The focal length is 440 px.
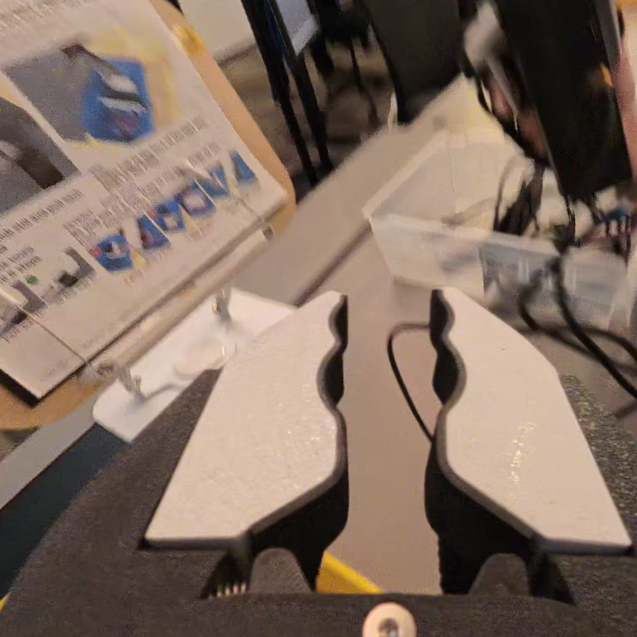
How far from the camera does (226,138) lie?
0.458 meters

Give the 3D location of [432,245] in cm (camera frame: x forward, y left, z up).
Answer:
(47.5, -13.3, 8.0)

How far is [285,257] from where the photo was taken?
0.684 m

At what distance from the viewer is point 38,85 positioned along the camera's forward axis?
0.374 meters

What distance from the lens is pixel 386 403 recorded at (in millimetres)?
435

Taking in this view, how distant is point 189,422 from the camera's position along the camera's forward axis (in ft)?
0.282

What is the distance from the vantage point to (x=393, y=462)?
387mm

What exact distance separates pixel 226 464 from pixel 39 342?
0.341 metres

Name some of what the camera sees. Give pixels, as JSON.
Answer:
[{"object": "limp black cables", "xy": [603, 344]}]

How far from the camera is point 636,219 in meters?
0.460

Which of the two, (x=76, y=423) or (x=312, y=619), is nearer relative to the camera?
(x=312, y=619)

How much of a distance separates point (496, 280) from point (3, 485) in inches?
22.04

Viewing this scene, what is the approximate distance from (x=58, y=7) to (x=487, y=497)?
469 millimetres

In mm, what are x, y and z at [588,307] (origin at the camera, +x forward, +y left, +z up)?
(397, -273, 10)

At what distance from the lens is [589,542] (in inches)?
2.21

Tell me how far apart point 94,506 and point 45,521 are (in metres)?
0.479
